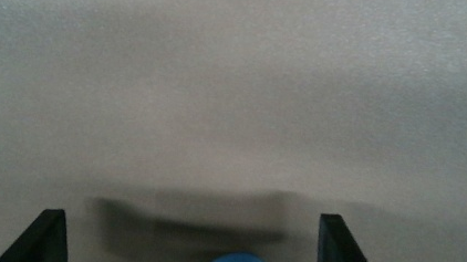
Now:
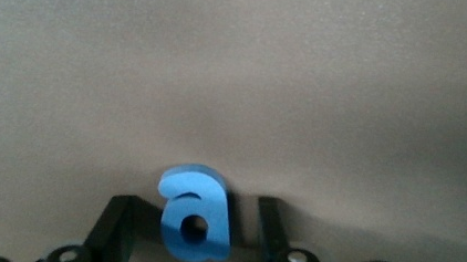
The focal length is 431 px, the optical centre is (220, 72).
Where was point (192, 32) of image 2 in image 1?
[219, 137]
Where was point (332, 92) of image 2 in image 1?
[350, 173]
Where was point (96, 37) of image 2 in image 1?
[134, 152]
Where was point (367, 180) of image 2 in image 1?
[392, 246]
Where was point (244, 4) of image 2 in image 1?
[262, 107]
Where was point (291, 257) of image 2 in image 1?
on the gripper
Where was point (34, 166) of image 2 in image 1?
out of view
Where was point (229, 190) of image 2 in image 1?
out of view
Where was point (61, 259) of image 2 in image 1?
on the gripper
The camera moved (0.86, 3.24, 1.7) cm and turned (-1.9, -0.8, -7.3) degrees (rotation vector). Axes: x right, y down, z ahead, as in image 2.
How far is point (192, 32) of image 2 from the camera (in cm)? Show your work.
Match in image 1: (219, 137)
Lens distortion: small
Corrected for the turn = (219, 137) rotated by (1.9, 0.8, 7.3) degrees = (218, 122)
Disparity in y = 122 - 32 = 90 px
Pixels from centre = 122 - 72 = 50 px
Depth = (focal length * move down - pixels from centre * move ahead) / disparity = (431 * 3.24 - 50 * 1.7) / 90 = (1396.44 - 85) / 90 = 1311.44 / 90 = 14.6 cm
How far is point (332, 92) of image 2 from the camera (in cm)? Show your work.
Match in image 1: (350, 173)
Lens distortion: small
Corrected for the turn = (350, 173) rotated by (1.9, 0.8, 7.3) degrees = (343, 174)
Disparity in y = 174 - 92 = 82 px
Pixels from centre = 174 - 72 = 102 px
Depth = (focal length * move down - pixels from centre * move ahead) / disparity = (431 * 3.24 - 102 * 1.7) / 82 = (1396.44 - 173.4) / 82 = 1223.04 / 82 = 14.9 cm
